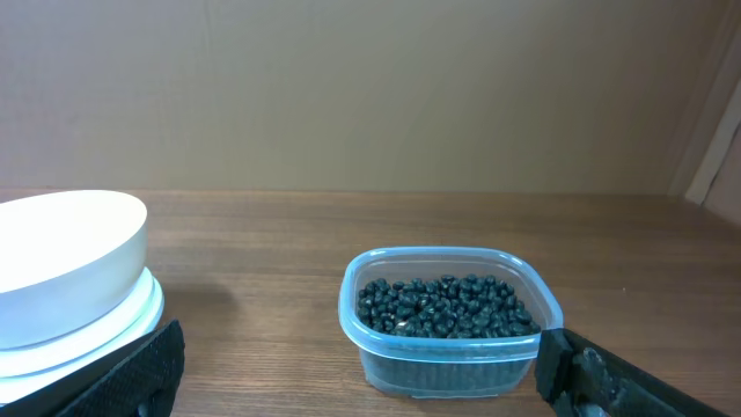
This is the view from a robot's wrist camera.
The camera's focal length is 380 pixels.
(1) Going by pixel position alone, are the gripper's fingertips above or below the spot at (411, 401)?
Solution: above
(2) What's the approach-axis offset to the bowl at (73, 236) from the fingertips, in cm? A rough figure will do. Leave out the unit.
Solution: 25
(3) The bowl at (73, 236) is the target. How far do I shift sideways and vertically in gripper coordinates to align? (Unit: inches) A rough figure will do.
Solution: left 12, then down 4
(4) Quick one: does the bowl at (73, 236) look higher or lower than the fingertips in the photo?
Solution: higher
